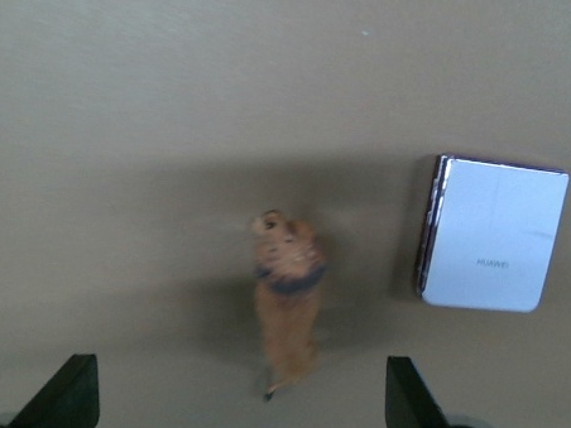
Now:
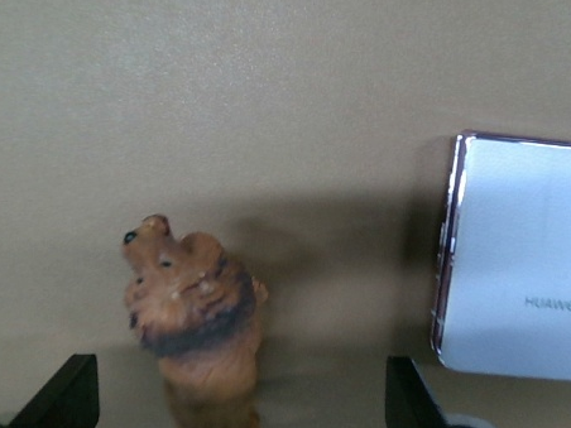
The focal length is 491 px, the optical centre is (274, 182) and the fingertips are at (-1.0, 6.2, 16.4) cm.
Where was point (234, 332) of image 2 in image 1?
[320, 279]
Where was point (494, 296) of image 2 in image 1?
[458, 258]
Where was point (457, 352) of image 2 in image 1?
[434, 294]
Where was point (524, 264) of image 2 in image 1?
[478, 239]
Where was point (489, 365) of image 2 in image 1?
[452, 301]
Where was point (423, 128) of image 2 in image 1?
[419, 147]
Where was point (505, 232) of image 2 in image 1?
[468, 219]
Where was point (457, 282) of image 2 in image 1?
[437, 250]
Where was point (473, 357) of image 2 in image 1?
[443, 297]
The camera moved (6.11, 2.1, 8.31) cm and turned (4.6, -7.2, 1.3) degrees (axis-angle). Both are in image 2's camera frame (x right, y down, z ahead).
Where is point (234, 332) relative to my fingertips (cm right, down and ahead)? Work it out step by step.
Same point in image 1: (320, 279)
Lens distortion: small
With the camera's turn undone = (320, 279) rotated by (-4.6, 7.2, -1.3) degrees = (388, 321)
Disparity in x = 388 - 234 = 154 px
Pixels from centre = 388 - 274 = 114 px
Depth = (focal length * move right - pixels from centre * move ahead) / disparity = (491 * 6.11 - 114 * 8.31) / 154 = (3000.01 - 947.34) / 154 = 2052.67 / 154 = 13.3 cm
Right of the camera = (x - centre x) * depth / focal length = (234 - 274) * 13.3 / 491 = -1.1 cm
Down from the camera = (y - centre y) * depth / focal length = (332 - 182) * 13.3 / 491 = 4.1 cm
Offset = (right, down, depth) - fingertips = (-1.1, 4.1, 13.3) - (-1.0, 6.2, 16.4) = (-0.1, -2.1, -3.1) cm
Between the fingers? no
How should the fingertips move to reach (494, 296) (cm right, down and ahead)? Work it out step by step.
Same point in image 1: (458, 258)
Lens distortion: small
With the camera's turn undone = (458, 258) rotated by (-4.6, 7.2, -1.3) degrees = (538, 299)
Disparity in x = 538 - 494 = 44 px
Pixels from centre = 538 - 274 = 264 px
Depth = (focal length * move right - pixels from centre * move ahead) / disparity = (491 * 6.11 - 264 * 8.31) / 44 = (3000.01 - 2193.84) / 44 = 806.17 / 44 = 18.3 cm
Right of the camera = (x - centre x) * depth / focal length = (494 - 274) * 18.3 / 491 = 8.2 cm
Down from the camera = (y - centre y) * depth / focal length = (296 - 182) * 18.3 / 491 = 4.2 cm
Offset = (right, down, depth) - fingertips = (8.2, 4.2, 18.3) - (-1.0, 6.2, 16.4) = (9.2, -2.0, 1.9) cm
Between the fingers? no
